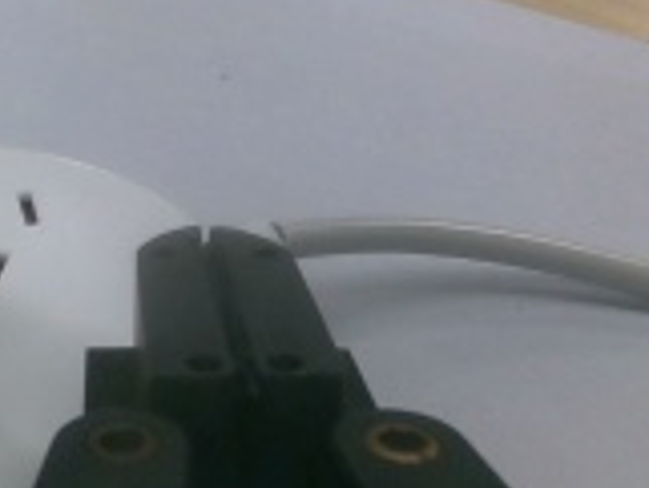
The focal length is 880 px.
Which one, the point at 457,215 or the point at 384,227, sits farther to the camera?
the point at 457,215

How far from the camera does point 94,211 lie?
0.14m

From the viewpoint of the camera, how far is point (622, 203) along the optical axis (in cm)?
20.1

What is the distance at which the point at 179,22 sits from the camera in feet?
0.77

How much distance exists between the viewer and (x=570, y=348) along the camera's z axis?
170 mm

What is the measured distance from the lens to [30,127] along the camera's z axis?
197 mm

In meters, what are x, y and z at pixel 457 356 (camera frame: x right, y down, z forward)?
(0.022, 0.020, 0.165)

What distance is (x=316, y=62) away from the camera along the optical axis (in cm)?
22.8

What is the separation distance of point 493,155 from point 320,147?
0.04 meters

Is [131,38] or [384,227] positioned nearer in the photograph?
[384,227]

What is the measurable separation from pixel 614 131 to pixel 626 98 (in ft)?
0.05

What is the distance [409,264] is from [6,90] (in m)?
0.11

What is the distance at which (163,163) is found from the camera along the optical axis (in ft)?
0.63

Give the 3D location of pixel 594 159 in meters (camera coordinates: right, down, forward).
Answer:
(0.057, -0.019, 0.211)

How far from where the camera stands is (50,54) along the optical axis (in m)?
0.22

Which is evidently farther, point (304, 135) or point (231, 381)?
point (304, 135)

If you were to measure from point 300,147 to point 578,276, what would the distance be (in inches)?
2.55

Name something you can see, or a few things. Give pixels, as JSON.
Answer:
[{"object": "white cord", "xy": [646, 284]}]
